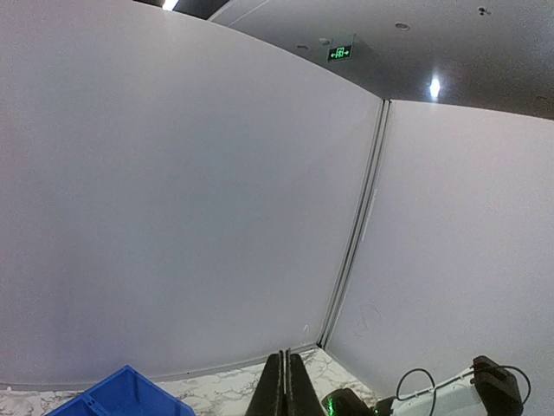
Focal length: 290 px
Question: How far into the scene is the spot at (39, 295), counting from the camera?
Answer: Its depth is about 48.4 centimetres.

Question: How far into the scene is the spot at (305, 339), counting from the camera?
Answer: Its depth is about 103.2 centimetres.

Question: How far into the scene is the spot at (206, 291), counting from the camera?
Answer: Its depth is about 73.9 centimetres.

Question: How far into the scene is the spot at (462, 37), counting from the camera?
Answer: Its depth is about 168.7 centimetres.

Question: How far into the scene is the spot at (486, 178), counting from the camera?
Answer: Its depth is about 65.3 centimetres.

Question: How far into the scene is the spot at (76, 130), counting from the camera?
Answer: Its depth is about 46.3 centimetres.

